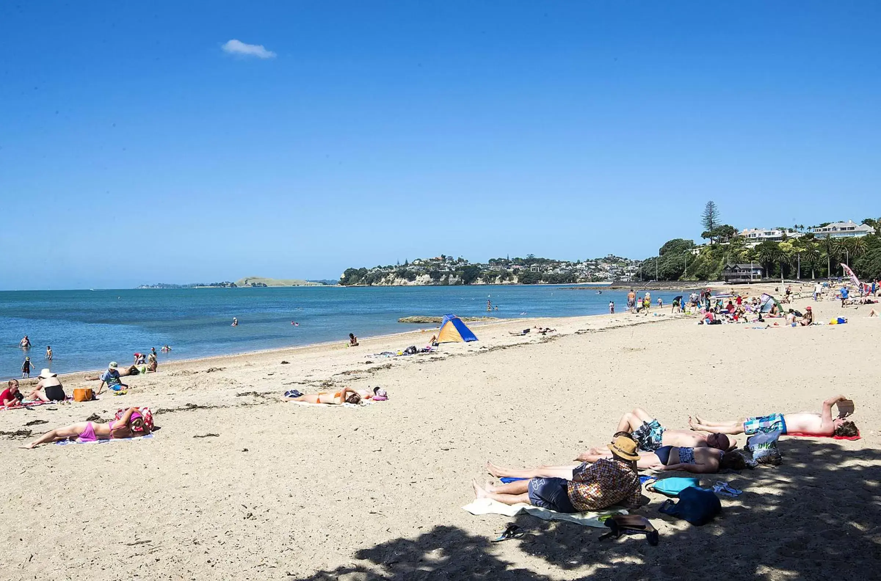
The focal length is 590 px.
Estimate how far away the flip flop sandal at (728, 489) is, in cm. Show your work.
Opposite edges: (713, 485), (742, 493)
Physical size: about 29.4 cm
Apparent size = sqrt((742 - 713)^2 + (493 - 485)^2) = 30 px
Depth = focal length * physical size / apparent size = 590 * 29.4 / 30 = 578.2 cm
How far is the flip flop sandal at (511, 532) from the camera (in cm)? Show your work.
Opposite edges: (514, 523), (498, 542)
Physical size: about 21.6 cm
Apparent size = sqrt((514 - 498)^2 + (542 - 523)^2) = 25 px
Depth = focal length * physical size / apparent size = 590 * 21.6 / 25 = 509.8 cm
